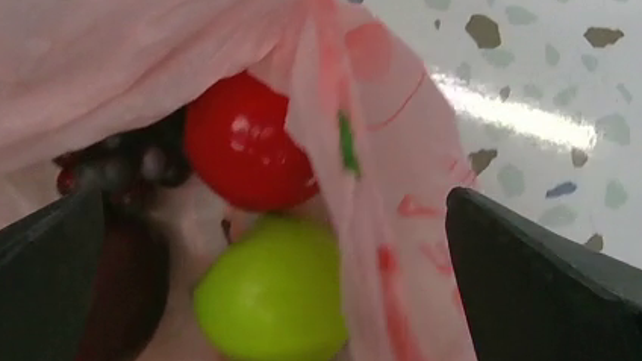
### What's the approach distance from the fingertips to the plastic bag @ column 5, row 67?
About 0.110 m

### Estimate how far the plastic bag @ column 5, row 67 sits to the left or right of the gripper tips.
0.121 m to the left

### The dark red round fruit @ column 241, row 152 - right of the hand or not? Reply YES or NO.
NO

### does the bumpy lime-green round fruit @ column 268, row 299 fall within 0.07 m of gripper tips
Reply YES or NO.
NO

